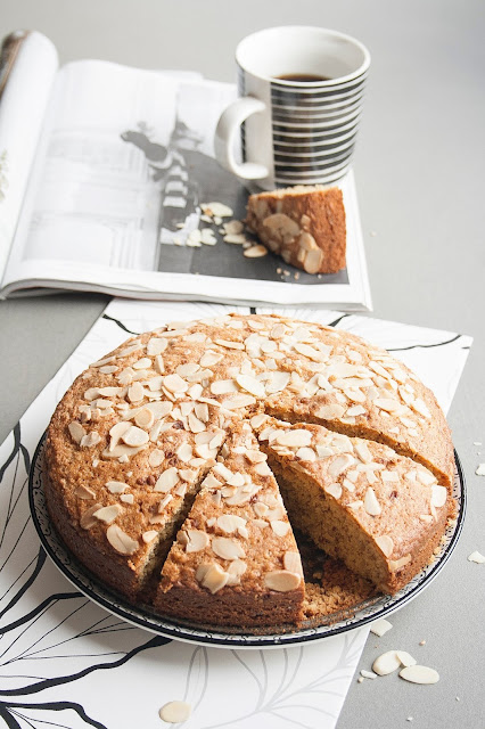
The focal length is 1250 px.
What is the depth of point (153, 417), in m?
0.66
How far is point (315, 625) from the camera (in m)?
0.62
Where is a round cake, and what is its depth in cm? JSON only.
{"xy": [251, 472], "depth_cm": 63.8}
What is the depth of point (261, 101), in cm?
90.3
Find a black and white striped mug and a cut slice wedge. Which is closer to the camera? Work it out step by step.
Black and white striped mug: pixel (294, 107), depth ≈ 89.7 cm
Cut slice wedge: pixel (235, 548), depth ≈ 61.2 cm
Comparison: 61.2 < 89.7
Answer: cut slice wedge
